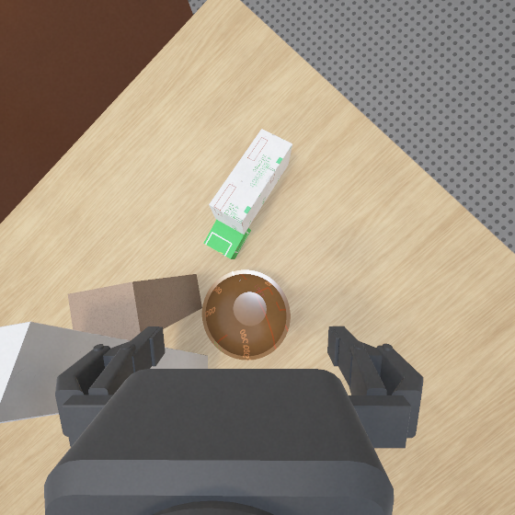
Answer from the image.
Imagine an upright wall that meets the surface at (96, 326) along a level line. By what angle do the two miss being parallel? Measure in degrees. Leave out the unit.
90
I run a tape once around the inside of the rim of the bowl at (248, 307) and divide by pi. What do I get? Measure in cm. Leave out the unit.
10
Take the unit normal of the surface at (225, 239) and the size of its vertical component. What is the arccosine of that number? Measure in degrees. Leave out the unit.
0
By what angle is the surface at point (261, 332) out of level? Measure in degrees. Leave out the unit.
40
